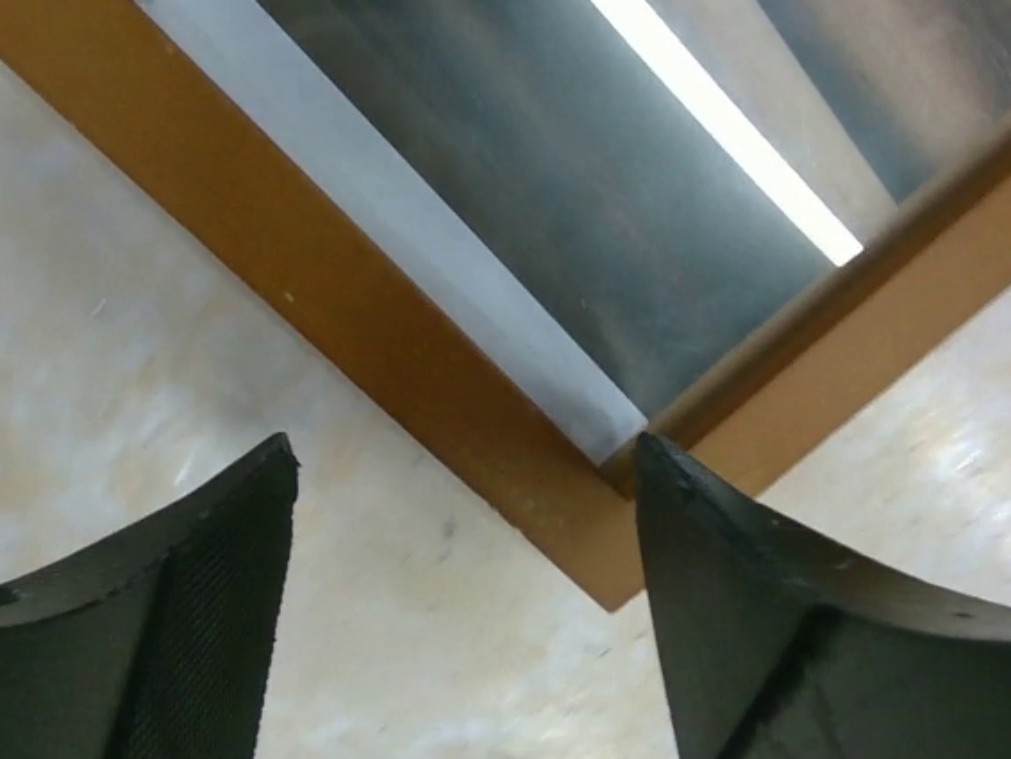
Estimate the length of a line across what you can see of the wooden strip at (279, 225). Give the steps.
Actual size ≈ 2.2 cm
Opposite edges: (238, 271), (315, 187)
Size in pixels = √((315 - 238)² + (271 - 187)²) = 114 px
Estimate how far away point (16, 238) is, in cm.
13.9
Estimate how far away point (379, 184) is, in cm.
14.4
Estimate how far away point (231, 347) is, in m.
0.151
